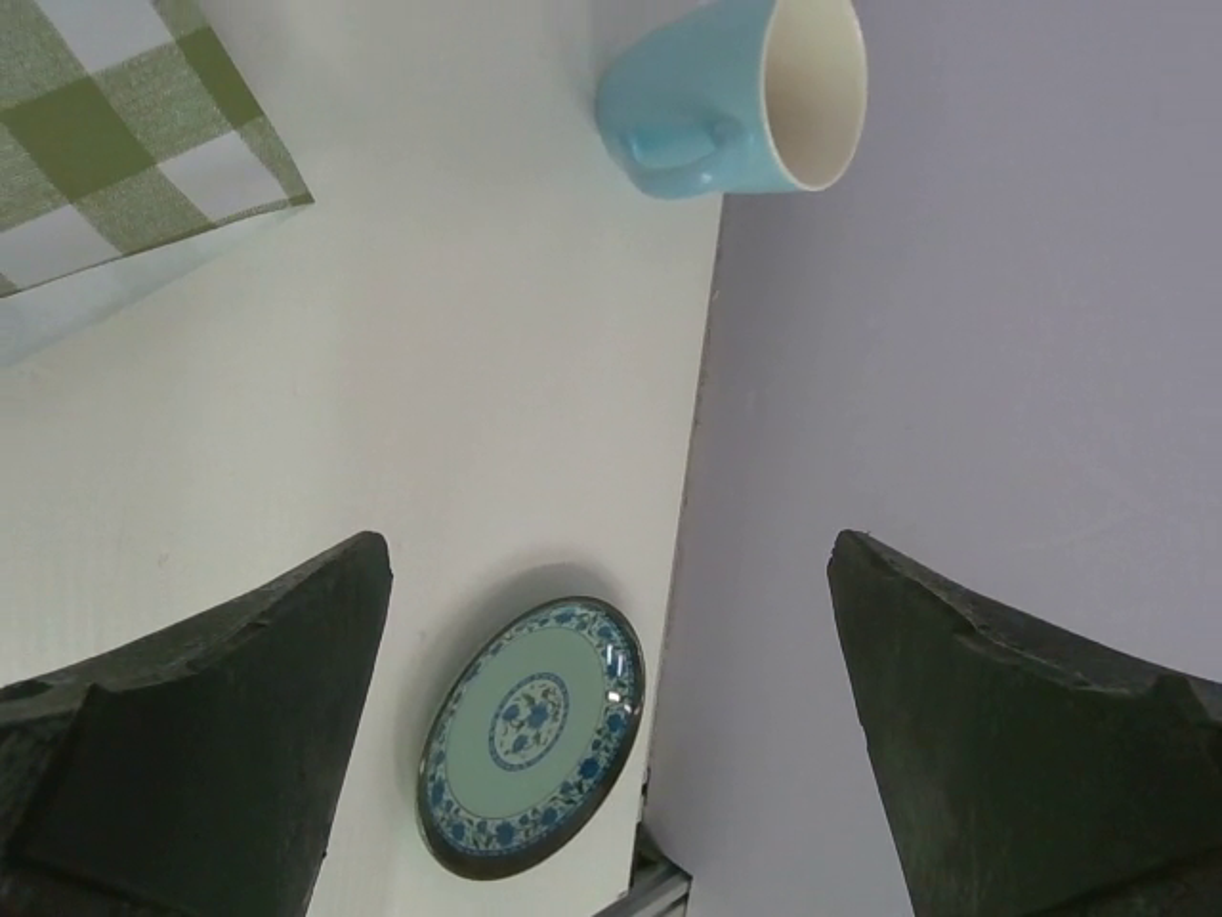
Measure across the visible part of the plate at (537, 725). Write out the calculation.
Actual size ≈ 15.0 cm
Opposite edges: (445, 867), (616, 611)
Size in the image = sqrt((616 - 445)^2 + (867 - 611)^2) = 308 px
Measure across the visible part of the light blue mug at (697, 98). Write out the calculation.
Actual size ≈ 12.3 cm
Opposite edges: (595, 105), (866, 89)
Size in the image = sqrt((866 - 595)^2 + (105 - 89)^2) = 271 px
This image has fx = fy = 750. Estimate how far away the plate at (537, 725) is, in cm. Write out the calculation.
Depth = focal length * actual size / size in the image = 750 * 15.0 / 308 = 36.5 cm
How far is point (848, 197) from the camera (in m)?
0.442
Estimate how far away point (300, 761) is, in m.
0.105
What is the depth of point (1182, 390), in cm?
33.6
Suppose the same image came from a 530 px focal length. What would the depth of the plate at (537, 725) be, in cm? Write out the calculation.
Depth = focal length * actual size / size in the image = 530 * 15.0 / 308 = 25.8 cm
